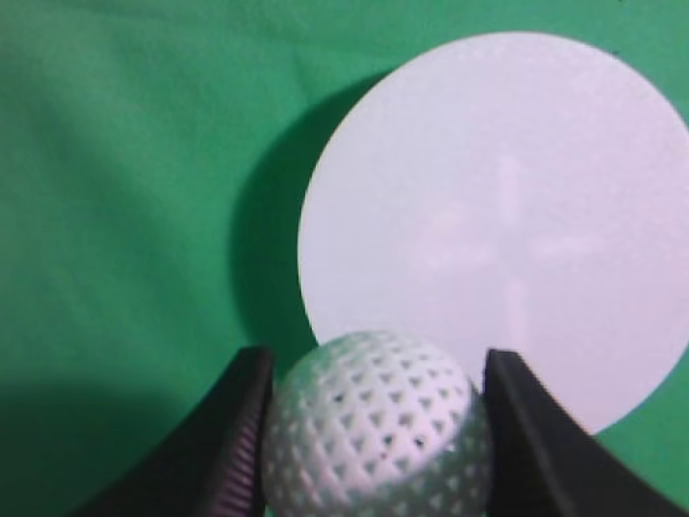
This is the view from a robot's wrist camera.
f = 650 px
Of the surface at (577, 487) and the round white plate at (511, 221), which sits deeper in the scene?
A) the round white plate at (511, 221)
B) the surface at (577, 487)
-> A
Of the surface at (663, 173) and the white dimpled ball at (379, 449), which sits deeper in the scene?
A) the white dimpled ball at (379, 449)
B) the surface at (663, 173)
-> B
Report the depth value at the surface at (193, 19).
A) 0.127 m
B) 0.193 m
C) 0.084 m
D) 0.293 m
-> B
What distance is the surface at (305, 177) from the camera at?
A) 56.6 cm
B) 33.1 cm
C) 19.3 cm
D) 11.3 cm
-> C
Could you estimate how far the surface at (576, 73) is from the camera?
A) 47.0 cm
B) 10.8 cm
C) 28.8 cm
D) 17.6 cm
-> D
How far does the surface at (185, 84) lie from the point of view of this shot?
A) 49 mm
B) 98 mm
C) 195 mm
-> C
